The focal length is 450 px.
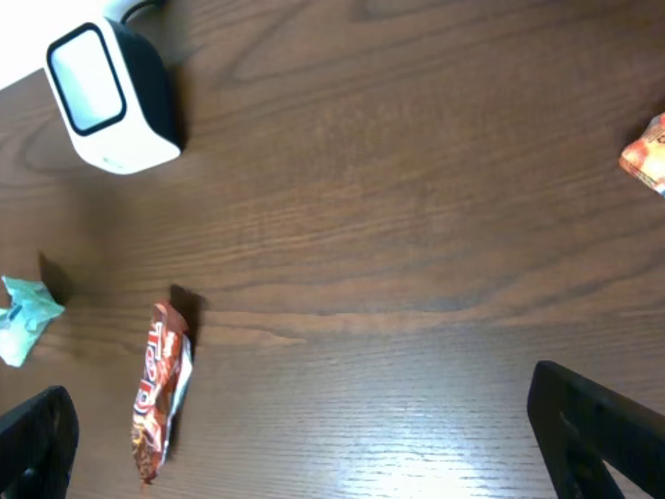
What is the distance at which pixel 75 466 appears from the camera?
0.468 m

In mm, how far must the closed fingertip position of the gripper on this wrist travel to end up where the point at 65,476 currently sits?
45

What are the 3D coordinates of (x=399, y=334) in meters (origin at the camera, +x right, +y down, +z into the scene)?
(0.049, 0.064, 0.343)

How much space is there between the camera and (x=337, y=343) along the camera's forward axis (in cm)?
36.1

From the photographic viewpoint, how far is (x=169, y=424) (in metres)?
0.409

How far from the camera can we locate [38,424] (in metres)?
0.073

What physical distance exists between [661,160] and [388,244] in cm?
16.8

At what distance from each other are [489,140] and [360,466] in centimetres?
26.0

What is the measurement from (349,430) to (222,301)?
0.507 feet

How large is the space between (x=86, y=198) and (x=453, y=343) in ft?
1.318

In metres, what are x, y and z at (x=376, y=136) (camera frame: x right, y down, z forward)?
(0.033, -0.088, 0.354)

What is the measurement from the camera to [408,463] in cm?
33.9

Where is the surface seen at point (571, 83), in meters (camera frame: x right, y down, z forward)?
(0.155, -0.108, 0.307)

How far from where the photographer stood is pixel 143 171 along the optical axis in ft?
1.445

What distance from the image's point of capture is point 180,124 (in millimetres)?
424

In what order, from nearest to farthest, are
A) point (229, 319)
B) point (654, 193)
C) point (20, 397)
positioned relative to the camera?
point (654, 193) < point (229, 319) < point (20, 397)

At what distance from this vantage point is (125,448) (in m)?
0.441

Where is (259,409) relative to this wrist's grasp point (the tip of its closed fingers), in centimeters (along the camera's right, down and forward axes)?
(-5.4, 10.4, 29.1)

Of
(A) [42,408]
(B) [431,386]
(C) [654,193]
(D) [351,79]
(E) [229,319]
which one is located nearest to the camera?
(A) [42,408]

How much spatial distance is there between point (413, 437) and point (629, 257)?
0.613 feet

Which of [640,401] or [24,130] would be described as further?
[24,130]

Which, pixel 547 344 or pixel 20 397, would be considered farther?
pixel 20 397

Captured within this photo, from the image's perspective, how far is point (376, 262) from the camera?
13.83 inches

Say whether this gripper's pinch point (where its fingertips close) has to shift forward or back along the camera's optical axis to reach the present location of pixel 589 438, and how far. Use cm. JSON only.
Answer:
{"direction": "back", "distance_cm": 2.0}

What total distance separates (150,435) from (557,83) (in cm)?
43.4

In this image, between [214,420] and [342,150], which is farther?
[214,420]

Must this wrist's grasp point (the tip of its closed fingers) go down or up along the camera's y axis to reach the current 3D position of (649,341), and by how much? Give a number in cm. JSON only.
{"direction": "down", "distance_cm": 2.1}
